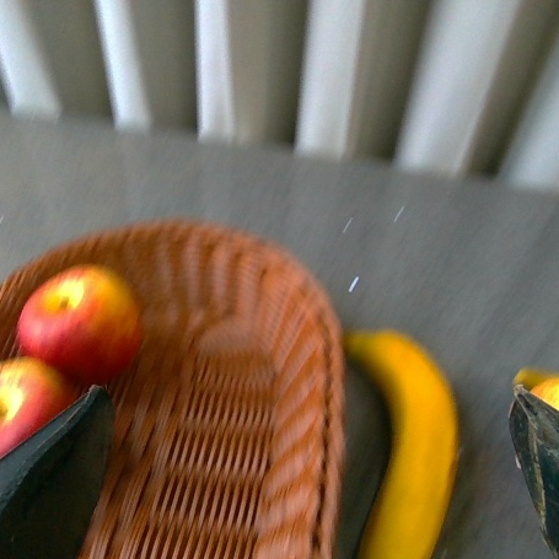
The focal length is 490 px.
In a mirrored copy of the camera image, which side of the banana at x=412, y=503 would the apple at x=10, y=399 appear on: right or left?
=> Right.
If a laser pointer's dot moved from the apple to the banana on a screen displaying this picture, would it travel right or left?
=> Right.
